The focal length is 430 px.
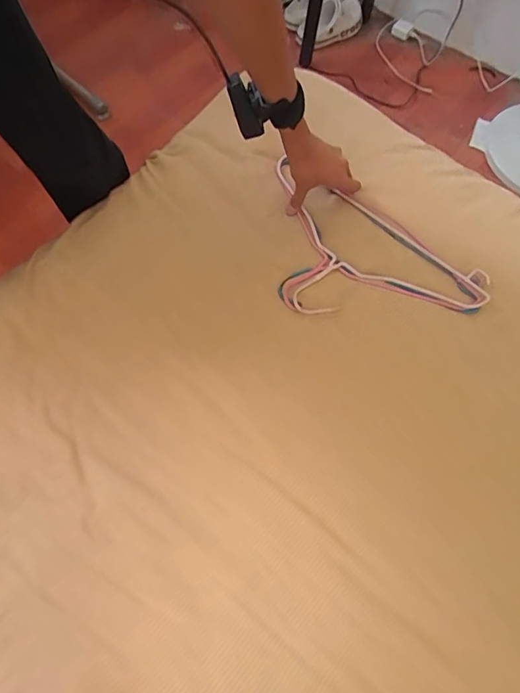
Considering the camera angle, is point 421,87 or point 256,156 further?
point 421,87

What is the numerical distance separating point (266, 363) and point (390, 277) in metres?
0.23

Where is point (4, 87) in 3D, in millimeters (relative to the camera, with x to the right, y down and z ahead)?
(-311, -315, 549)

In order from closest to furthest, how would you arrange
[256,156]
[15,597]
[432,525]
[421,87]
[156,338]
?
1. [15,597]
2. [432,525]
3. [156,338]
4. [256,156]
5. [421,87]

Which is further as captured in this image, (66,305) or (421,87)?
(421,87)

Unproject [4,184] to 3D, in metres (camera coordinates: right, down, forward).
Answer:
(-0.671, -0.425, 1.177)

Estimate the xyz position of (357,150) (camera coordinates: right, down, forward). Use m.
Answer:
(0.173, -0.345, 0.775)

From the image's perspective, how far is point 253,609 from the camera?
1.576ft

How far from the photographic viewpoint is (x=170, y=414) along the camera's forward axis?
0.57 metres

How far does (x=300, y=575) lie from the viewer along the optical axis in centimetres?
49.8

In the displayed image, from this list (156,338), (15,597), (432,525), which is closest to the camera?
(15,597)

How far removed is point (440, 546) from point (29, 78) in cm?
76.3

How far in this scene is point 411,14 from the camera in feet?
4.79

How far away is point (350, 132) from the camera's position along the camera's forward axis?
791mm

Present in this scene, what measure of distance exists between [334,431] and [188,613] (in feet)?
0.91

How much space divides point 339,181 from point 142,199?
31.0 cm

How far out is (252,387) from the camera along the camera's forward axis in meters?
0.59

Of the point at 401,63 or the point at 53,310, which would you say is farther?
the point at 401,63

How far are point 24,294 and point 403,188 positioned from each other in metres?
0.61

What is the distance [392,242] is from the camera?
669 mm

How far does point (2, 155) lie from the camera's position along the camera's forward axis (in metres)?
1.18

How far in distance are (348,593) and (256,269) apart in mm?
448

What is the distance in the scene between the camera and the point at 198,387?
0.59 m
